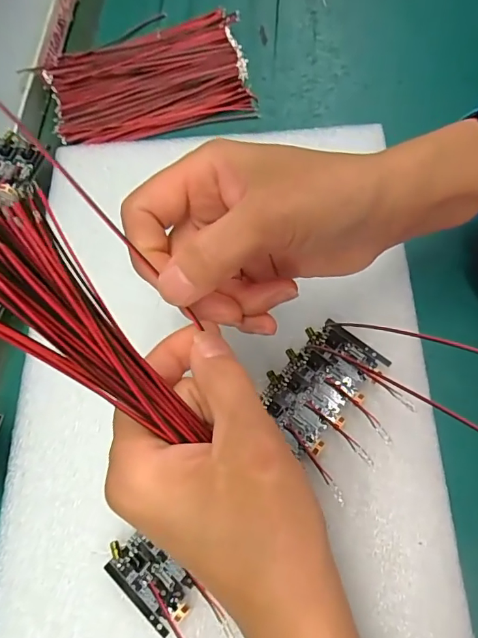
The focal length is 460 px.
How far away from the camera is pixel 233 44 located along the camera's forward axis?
1.139 ft

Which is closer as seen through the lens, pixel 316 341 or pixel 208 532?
pixel 208 532

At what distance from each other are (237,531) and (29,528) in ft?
0.477

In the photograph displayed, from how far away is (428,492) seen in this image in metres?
0.206

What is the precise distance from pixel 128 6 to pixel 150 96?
0.110 m

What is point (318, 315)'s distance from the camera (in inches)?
9.83

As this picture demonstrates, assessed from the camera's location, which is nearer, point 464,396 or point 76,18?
point 464,396

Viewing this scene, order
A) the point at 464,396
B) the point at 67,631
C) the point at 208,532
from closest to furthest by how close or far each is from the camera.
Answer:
the point at 208,532 < the point at 67,631 < the point at 464,396

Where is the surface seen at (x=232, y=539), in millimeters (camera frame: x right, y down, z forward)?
(-2, 63, 128)

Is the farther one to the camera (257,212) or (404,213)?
(404,213)

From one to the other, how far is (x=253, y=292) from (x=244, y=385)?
48mm

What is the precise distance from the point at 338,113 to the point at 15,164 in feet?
0.709

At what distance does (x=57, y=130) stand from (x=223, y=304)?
237 millimetres

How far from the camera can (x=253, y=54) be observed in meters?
0.357

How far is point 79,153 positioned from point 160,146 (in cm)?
5.4

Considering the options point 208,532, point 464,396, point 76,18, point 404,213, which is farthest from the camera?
point 76,18

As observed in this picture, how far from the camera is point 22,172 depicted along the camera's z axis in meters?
0.301

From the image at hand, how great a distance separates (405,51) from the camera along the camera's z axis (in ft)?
1.130

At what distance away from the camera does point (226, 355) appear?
16.3 centimetres

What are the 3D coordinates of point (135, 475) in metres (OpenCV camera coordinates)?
(-0.030, 0.047, 0.136)

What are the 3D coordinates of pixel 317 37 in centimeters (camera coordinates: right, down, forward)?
(6.2, -21.6, 36.1)

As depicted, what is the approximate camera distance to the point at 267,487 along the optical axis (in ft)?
0.433

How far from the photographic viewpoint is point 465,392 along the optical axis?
0.244m
